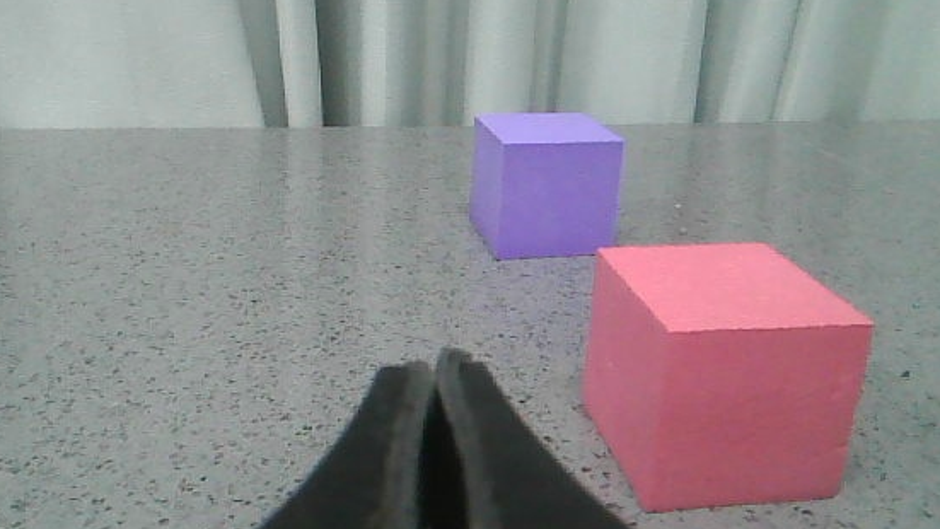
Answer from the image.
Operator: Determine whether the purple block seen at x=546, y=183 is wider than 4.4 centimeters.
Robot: Yes
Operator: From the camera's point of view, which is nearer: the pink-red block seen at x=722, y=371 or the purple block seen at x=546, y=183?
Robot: The pink-red block
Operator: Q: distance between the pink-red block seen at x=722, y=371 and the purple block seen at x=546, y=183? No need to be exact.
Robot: 0.18 meters
